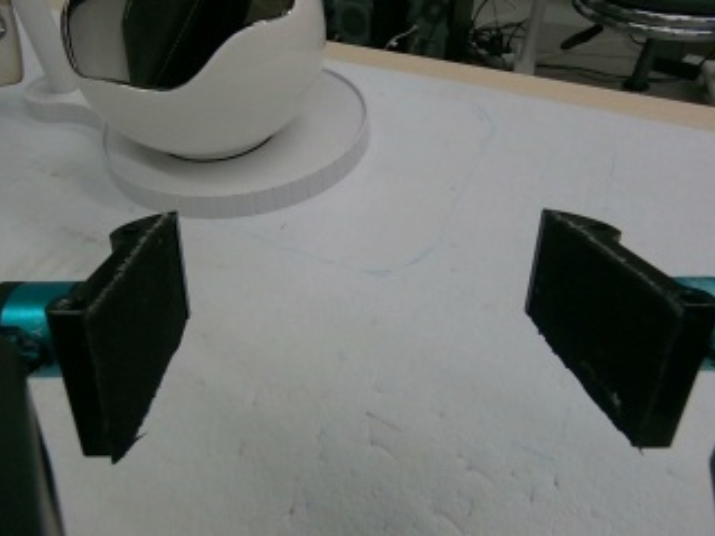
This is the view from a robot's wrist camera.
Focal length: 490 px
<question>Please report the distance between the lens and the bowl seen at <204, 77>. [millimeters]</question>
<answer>~205 mm</answer>
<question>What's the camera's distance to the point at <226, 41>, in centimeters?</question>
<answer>~20 cm</answer>
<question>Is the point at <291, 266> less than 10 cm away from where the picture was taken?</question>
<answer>no</answer>
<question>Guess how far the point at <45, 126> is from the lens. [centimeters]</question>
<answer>~32 cm</answer>
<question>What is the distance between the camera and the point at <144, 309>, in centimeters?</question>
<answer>~9 cm</answer>
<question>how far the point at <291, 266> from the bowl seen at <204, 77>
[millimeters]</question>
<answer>~93 mm</answer>
